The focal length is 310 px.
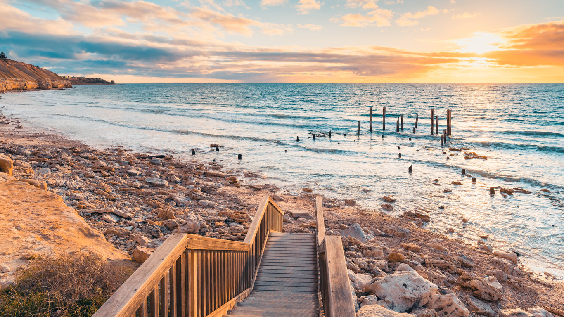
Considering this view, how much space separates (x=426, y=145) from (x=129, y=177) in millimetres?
21833

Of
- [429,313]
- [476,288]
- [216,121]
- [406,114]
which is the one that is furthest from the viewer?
[406,114]

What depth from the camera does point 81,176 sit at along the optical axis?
10789 millimetres

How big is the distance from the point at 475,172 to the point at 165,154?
17866 mm

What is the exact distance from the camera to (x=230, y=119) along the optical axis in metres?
39.2

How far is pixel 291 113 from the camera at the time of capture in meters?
45.1

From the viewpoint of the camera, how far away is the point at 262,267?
5.64m

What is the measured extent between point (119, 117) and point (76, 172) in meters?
30.6

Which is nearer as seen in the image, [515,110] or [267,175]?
[267,175]

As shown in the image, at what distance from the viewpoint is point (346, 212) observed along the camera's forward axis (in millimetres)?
11414

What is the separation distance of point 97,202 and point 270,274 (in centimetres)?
539

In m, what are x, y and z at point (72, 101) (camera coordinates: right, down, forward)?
(-40.87, -11.05, 60.97)

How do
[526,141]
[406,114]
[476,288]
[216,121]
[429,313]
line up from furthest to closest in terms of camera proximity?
[406,114] > [216,121] > [526,141] > [476,288] > [429,313]

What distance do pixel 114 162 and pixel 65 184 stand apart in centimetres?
572

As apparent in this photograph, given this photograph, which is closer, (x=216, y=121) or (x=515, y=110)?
(x=216, y=121)

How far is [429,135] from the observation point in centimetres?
3022

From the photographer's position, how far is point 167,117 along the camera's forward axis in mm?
39781

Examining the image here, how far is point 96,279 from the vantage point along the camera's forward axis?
3.41 m

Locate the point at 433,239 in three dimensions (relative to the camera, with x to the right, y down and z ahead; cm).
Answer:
(457, 243, 944)

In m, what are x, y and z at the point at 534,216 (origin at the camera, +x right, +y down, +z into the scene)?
(9.04, 2.08, 11.22)

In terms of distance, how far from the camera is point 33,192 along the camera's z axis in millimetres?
6852

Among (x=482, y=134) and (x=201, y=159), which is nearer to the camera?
(x=201, y=159)

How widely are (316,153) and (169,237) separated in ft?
64.3
